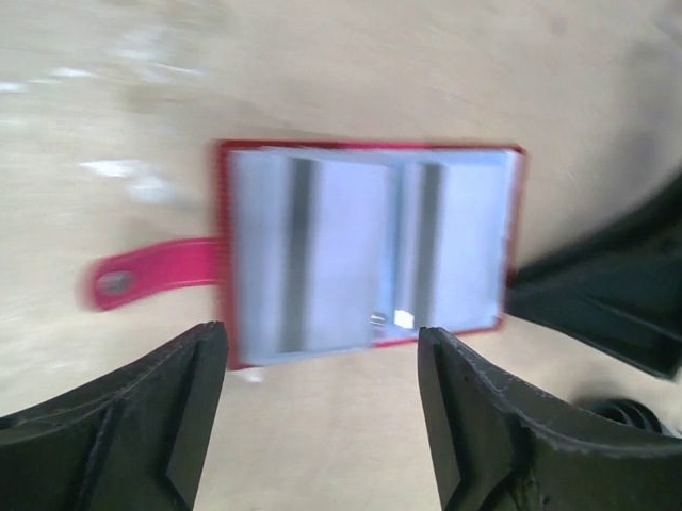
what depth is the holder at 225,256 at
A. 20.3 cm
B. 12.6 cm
A.

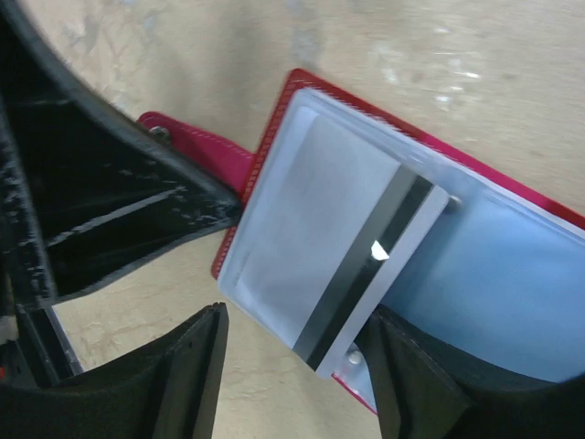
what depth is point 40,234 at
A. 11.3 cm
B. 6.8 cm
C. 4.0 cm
A.

